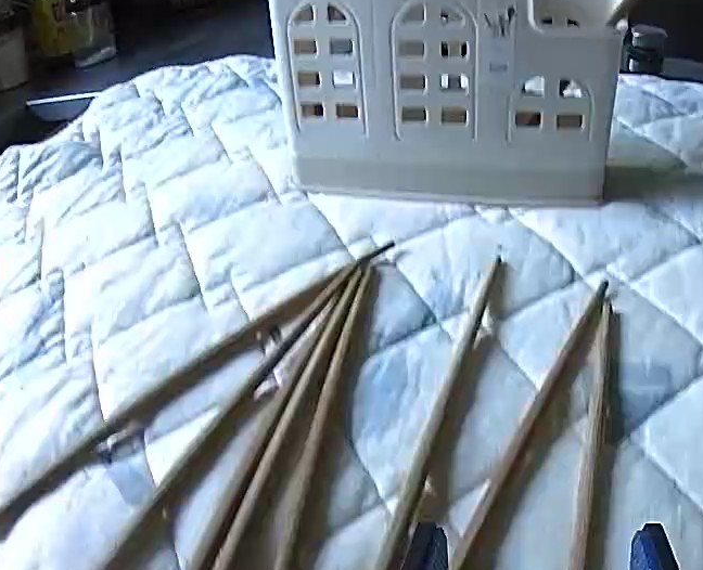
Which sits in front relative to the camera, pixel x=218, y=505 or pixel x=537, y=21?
pixel x=218, y=505
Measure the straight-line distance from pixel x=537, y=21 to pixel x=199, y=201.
23.5 centimeters
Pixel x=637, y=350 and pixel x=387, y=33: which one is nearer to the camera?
pixel x=637, y=350
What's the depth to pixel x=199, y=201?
42.9 centimeters
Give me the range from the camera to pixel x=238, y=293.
34.4 centimeters
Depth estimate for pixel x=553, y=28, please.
31.6 centimeters
